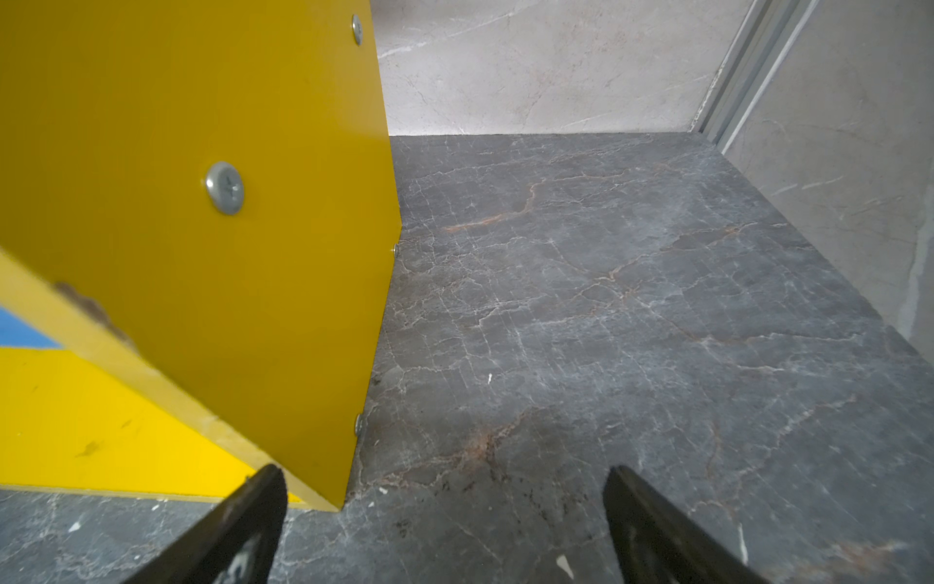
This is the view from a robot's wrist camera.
<question>From the tips of the fingers, how far is it to the yellow block at (144, 90)? Answer in mm. Roughly is fine. Just the number.</question>
<answer>104</answer>
